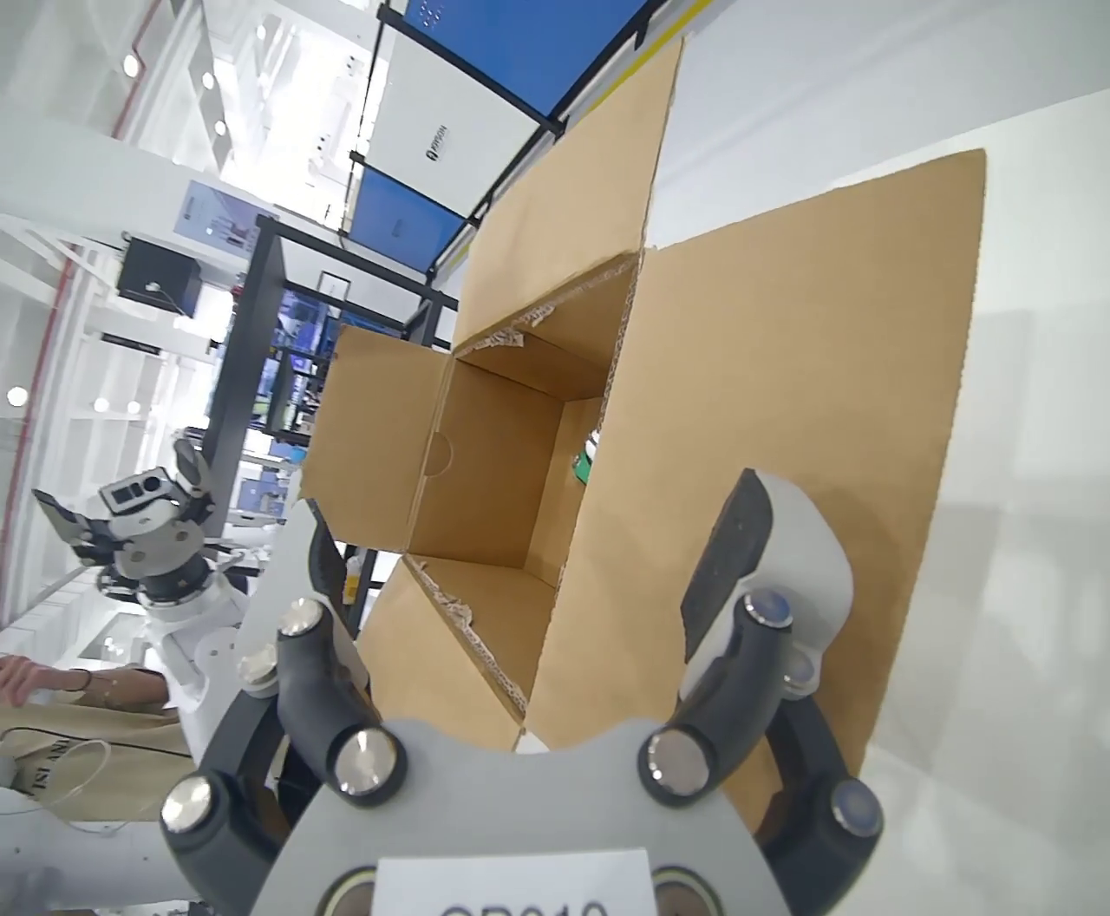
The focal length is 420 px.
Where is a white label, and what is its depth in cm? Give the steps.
Pixel: (572, 882)
Edge pixels: (375, 882), (651, 882)
Size in pixels = 651 − 375 = 276 px
True size ≈ 3.2 cm
Distance = focal length × true size / size in pixels = 420 × 3.2 / 276 = 4.9 cm
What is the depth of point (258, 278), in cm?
77.1
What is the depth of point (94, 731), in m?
0.70
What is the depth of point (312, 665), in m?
0.07
